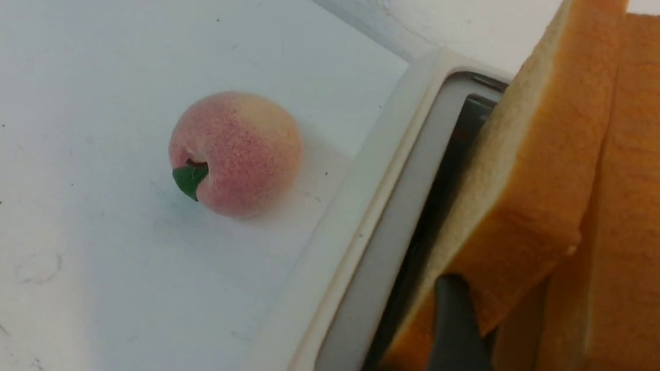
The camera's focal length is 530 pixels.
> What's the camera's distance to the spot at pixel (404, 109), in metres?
0.192 metres
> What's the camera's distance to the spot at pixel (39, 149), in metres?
0.349 metres
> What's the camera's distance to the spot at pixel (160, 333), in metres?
0.288 metres
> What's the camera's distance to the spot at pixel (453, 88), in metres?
0.201 metres
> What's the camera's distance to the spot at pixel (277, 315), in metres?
0.136 metres
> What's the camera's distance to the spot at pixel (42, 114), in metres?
0.366 metres
